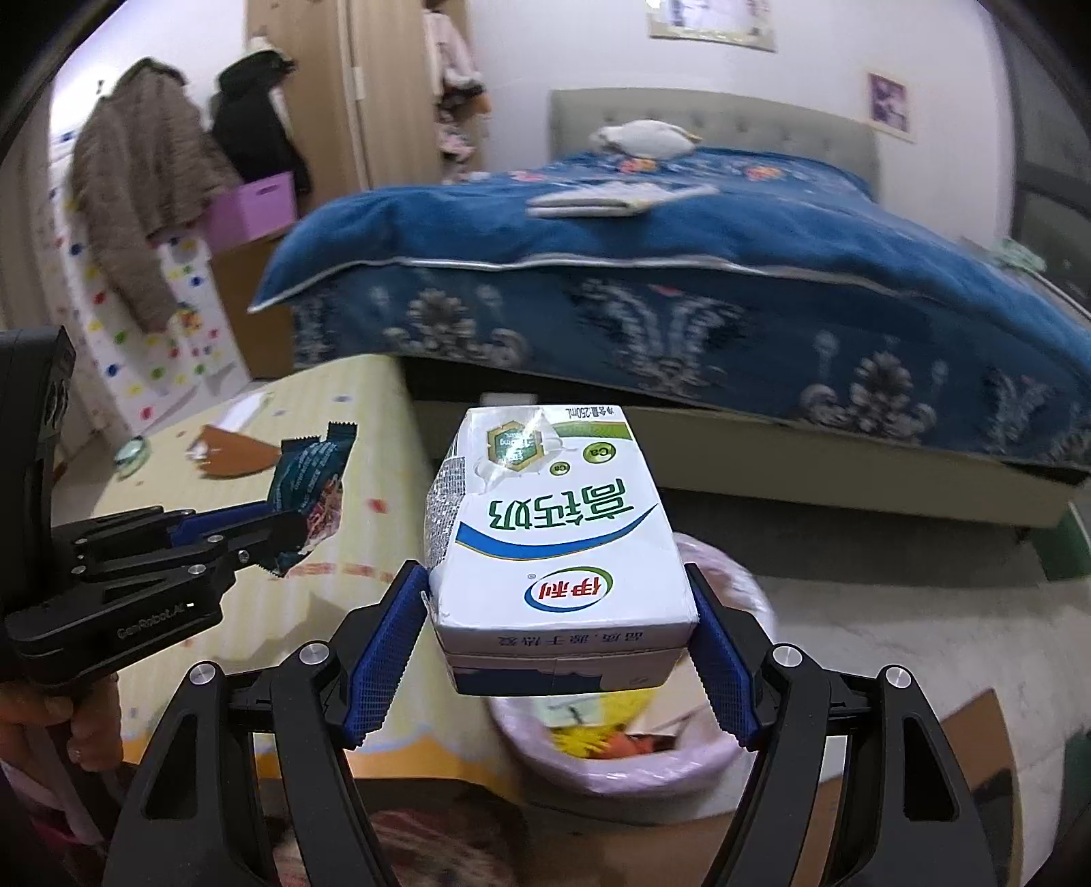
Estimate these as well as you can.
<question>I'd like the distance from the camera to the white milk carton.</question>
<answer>about 10.2 cm</answer>
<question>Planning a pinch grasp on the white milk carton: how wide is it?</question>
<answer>about 6.9 cm</answer>
